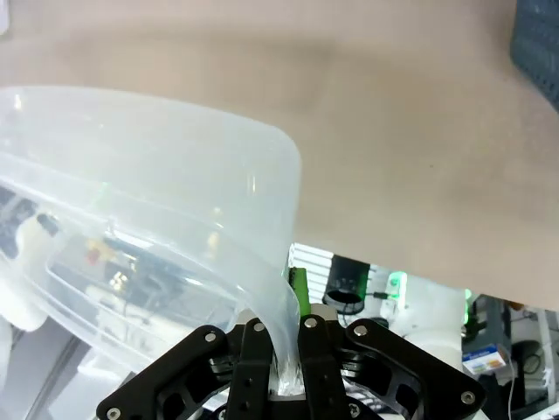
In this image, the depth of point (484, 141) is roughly 25.6 cm.
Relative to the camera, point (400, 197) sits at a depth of 32.9 cm.
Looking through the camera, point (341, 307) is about 58.1 cm away.
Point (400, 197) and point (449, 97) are 12.3 cm apart.
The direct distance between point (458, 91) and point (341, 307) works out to 44.9 cm.
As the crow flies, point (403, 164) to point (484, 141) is 8.8 cm.
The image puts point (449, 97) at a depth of 24.3 cm.
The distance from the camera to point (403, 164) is 30.3 cm.
